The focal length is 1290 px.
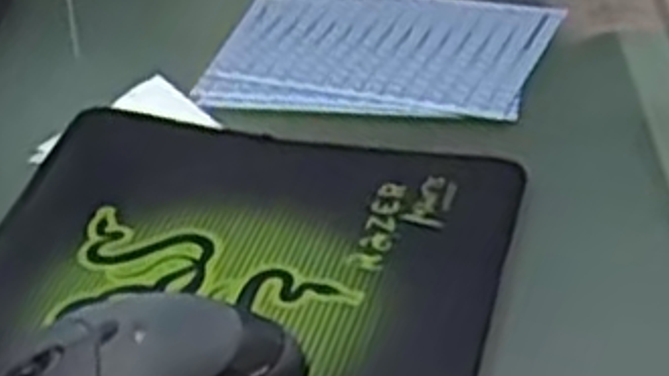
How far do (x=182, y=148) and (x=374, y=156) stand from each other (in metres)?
0.09

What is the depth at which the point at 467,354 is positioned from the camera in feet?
1.50

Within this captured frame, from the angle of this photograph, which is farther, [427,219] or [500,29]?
[500,29]

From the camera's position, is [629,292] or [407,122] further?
[407,122]

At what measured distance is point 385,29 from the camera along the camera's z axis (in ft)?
2.16

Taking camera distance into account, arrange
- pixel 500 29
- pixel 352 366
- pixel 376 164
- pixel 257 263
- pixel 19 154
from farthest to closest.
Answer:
pixel 19 154 → pixel 500 29 → pixel 376 164 → pixel 257 263 → pixel 352 366

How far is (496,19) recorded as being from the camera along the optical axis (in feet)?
2.17

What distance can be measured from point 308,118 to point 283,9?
11.6 cm

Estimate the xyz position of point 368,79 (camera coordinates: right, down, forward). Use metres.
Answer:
(0.016, -0.052, 0.616)

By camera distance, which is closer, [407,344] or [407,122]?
[407,344]

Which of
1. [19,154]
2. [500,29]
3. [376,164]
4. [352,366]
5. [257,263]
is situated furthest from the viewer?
[19,154]

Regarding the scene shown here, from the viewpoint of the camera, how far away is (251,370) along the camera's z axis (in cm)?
43.4

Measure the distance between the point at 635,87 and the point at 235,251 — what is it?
215 millimetres

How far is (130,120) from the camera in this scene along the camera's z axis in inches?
23.34

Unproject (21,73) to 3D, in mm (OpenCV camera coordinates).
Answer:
(-234, -85, 953)

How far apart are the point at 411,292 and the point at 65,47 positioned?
517 millimetres

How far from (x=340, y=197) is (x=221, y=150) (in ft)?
0.20

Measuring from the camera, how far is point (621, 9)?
2.190 ft

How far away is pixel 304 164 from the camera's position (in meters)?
0.58

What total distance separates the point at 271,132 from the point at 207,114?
34mm

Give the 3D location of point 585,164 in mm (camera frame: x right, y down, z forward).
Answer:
(103, -10, 536)

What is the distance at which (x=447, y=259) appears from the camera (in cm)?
50.2

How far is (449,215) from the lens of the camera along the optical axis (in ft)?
1.72
